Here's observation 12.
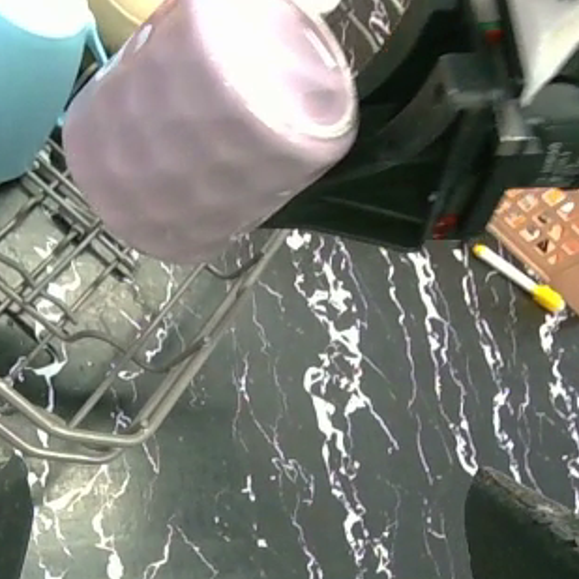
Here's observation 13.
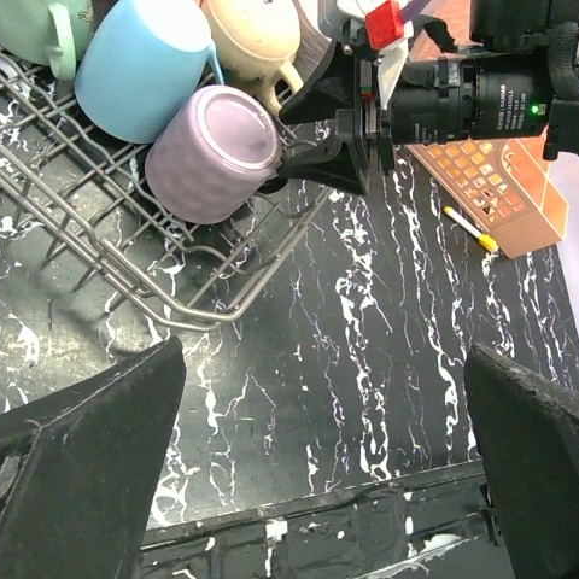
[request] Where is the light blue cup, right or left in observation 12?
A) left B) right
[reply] A) left
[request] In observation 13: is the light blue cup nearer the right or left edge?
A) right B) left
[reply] B) left
